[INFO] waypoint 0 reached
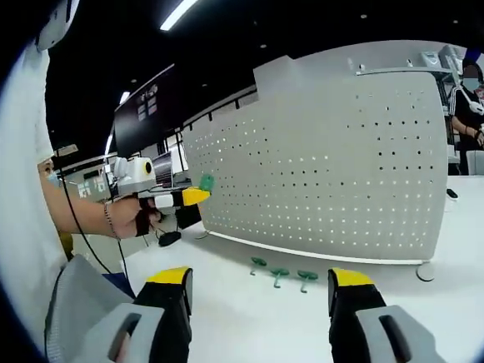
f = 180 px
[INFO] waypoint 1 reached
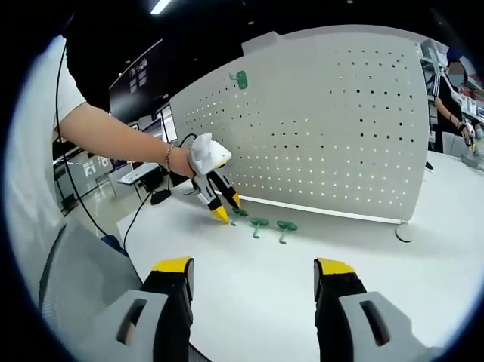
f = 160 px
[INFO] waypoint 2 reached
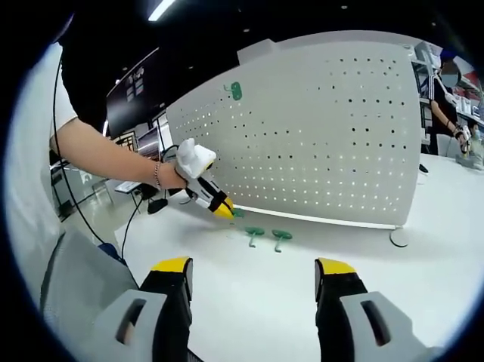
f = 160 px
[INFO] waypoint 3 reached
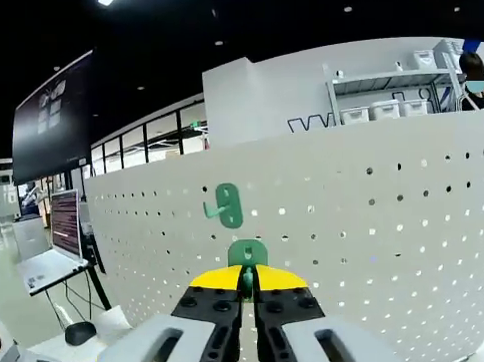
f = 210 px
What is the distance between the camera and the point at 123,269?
31.8 cm.

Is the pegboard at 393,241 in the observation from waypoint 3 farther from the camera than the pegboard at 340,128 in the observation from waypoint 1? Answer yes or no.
No.

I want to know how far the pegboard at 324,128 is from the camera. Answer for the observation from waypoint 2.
25.6 cm.

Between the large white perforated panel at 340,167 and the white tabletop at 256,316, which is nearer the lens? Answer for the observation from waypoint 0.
The white tabletop.

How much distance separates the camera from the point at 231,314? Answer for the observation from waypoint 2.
17.7 cm.

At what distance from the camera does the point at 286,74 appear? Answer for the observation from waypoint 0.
252.6 cm.

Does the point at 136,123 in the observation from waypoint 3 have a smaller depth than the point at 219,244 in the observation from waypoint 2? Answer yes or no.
No.

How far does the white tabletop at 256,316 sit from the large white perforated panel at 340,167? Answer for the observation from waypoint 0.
30.9 cm.

